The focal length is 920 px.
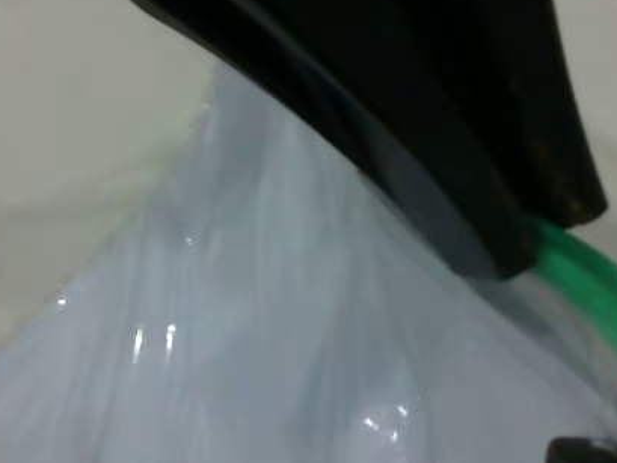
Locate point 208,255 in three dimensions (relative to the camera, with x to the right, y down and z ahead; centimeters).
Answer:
(-3.9, 1.0, 36.0)

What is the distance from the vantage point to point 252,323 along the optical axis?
33.5cm

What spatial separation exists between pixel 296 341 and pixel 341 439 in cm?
4.2

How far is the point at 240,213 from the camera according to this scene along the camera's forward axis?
364 millimetres

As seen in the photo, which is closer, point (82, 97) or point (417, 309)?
point (417, 309)

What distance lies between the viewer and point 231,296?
34.6 cm

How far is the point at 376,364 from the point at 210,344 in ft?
0.219

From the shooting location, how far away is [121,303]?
1.199 feet

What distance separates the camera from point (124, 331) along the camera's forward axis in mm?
357

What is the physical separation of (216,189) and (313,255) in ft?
0.194

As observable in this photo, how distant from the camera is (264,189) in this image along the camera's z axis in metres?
0.365

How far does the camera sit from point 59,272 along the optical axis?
38.9 centimetres

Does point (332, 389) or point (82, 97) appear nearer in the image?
point (332, 389)

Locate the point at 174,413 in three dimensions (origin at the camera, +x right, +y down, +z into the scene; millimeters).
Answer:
(-48, 66, 327)

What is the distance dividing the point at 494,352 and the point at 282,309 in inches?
3.13

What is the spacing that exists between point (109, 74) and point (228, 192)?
4.89 inches

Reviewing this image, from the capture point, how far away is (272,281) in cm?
34.2

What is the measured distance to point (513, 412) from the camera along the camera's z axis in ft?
0.916

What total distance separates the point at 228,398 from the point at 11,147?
0.203 m

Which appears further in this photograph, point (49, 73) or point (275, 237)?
point (49, 73)

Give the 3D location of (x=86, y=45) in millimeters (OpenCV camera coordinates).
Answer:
(-116, -97, 477)
